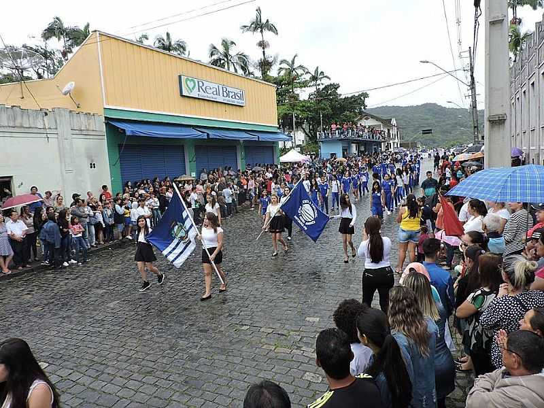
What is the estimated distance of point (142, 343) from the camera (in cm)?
575

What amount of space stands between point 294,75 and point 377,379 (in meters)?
48.1

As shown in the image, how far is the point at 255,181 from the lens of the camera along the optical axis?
21875 mm

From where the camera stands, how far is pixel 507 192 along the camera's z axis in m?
5.04

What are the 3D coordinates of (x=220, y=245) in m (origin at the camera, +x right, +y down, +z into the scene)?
(-0.96, 0.77, 7.45)

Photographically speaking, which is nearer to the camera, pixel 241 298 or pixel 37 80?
pixel 241 298

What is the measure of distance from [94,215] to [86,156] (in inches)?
192

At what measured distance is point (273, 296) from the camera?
7.43 meters

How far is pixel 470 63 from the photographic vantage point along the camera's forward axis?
83.9 ft

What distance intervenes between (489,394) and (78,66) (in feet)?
65.0

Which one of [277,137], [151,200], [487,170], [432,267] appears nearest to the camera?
[432,267]

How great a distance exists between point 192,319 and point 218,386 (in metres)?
2.06

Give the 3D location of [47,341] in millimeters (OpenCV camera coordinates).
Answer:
(-3433, 2103, 6074)

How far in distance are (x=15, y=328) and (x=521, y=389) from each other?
287 inches

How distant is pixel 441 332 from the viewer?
3.57 metres

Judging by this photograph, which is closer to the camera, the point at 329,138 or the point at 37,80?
the point at 37,80

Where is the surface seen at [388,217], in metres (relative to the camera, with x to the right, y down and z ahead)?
(4.55, 0.54, 15.51)

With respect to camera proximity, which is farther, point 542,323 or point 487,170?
point 487,170

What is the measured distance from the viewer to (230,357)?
5.18 metres

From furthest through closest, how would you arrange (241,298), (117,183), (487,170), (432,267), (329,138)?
(329,138)
(117,183)
(241,298)
(487,170)
(432,267)

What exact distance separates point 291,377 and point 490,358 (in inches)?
83.5

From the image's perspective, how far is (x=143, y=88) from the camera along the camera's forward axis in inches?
772

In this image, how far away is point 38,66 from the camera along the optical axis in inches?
691
